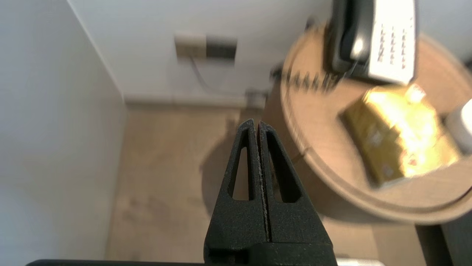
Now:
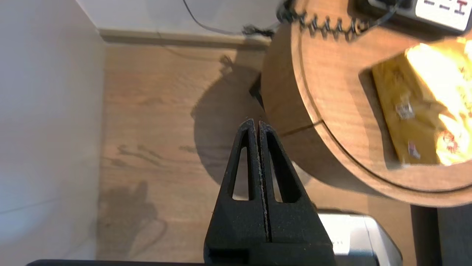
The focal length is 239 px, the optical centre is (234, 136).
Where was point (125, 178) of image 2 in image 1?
[134, 230]
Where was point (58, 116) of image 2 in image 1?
[85, 164]
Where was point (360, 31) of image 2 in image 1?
[334, 81]
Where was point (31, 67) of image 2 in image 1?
[73, 122]
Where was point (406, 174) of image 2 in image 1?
[388, 193]
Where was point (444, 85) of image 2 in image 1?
[396, 114]
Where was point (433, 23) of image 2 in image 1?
[386, 76]
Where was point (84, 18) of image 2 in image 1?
[114, 88]
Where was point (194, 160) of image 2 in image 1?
[201, 211]
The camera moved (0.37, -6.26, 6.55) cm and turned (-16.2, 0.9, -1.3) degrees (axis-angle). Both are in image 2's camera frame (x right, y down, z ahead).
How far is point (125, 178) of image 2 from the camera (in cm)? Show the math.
Same point in image 1: (134, 230)
Lens distortion: small
Corrected for the turn = (134, 230) rotated by (16.2, -0.9, 1.3) degrees = (135, 156)
Parallax in y = 156 - 178 = -22 px
Pixels from centre = 156 - 136 = 20 px
Depth = (focal length * move down - pixels from centre * move ahead) / parallax = (239 * (-6.26) - 20 * 6.55) / (-22) = (-1496.14 - 131) / (-22) = -1627.14 / (-22) = 74.0 cm
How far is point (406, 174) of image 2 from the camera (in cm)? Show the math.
Same point in image 1: (388, 193)
Lens distortion: too large to triangulate
Depth: about 30.7 cm
